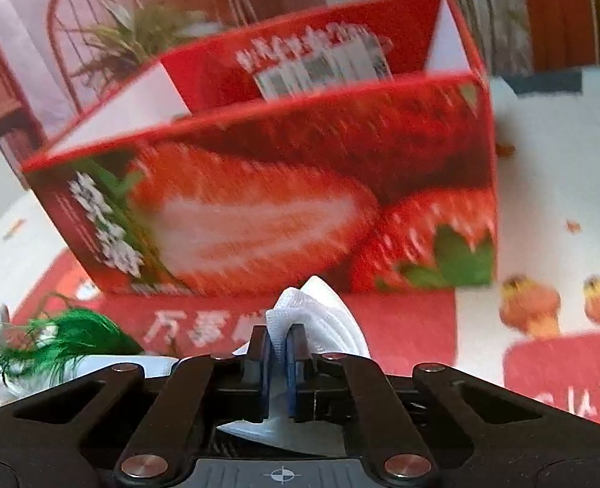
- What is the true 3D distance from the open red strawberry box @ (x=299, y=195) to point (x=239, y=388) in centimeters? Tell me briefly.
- About 15.1 centimetres apart.
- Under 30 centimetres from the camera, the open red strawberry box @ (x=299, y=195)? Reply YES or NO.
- YES.
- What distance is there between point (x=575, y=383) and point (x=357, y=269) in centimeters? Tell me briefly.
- Roughly 13.8 centimetres.
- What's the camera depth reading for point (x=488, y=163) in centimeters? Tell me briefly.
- It's 19.3 centimetres away.
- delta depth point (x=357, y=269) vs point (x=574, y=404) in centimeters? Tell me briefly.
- The gap is 8.6 centimetres.
